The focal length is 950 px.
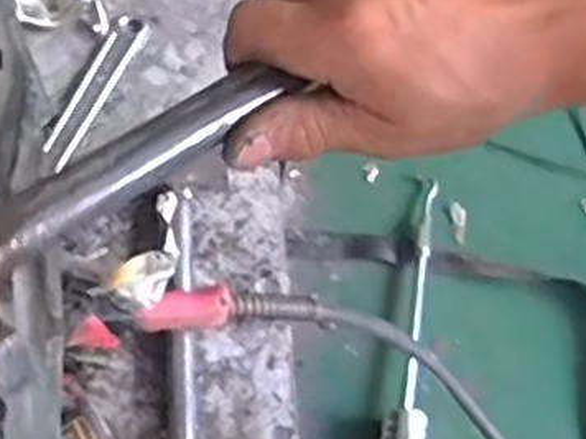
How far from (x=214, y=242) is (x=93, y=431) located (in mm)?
234

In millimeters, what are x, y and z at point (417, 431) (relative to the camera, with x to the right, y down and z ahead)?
(177, 304, 1387)

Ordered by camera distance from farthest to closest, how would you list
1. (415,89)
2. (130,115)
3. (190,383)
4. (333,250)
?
(333,250) → (130,115) → (190,383) → (415,89)

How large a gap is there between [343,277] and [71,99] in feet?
2.12

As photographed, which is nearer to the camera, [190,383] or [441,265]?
[190,383]

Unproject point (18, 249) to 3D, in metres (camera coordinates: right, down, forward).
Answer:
(-0.090, 0.010, 0.309)

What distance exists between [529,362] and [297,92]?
1.20 metres

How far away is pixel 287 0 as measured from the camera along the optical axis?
0.35m

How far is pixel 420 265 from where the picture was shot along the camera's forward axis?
155.0 cm

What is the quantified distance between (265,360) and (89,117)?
334 mm

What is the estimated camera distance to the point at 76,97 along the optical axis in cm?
104.0

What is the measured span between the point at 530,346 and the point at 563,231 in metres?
0.22

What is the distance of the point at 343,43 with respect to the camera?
13.12 inches

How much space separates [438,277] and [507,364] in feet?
0.57

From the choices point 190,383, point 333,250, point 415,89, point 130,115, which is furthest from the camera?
point 333,250

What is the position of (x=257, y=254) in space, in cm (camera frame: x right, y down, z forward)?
(-3.7, 3.5, 97.5)

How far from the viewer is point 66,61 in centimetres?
107.4

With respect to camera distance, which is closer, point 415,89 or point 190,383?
point 415,89

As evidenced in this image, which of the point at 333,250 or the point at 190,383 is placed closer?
the point at 190,383

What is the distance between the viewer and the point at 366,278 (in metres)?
1.55

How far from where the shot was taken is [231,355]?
93.0cm

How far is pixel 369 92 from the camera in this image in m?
0.34

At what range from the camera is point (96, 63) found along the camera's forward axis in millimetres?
1055
